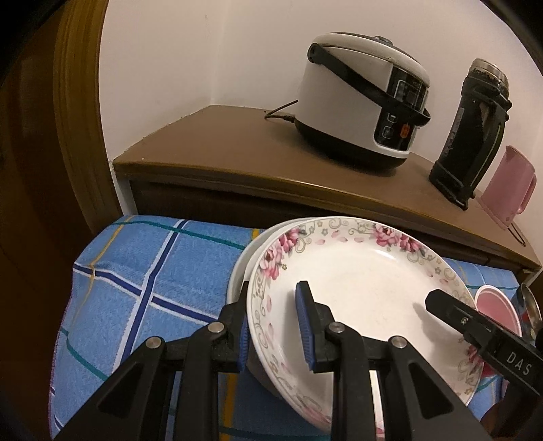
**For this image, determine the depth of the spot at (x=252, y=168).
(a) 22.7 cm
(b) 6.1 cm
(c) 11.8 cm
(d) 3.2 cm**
(a) 22.7 cm

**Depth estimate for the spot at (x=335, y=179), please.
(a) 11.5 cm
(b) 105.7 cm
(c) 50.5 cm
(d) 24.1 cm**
(d) 24.1 cm

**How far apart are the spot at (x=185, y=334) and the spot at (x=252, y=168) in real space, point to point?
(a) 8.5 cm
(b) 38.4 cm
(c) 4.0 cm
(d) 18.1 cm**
(d) 18.1 cm

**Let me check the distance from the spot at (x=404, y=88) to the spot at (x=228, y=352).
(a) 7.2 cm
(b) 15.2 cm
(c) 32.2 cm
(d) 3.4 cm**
(c) 32.2 cm

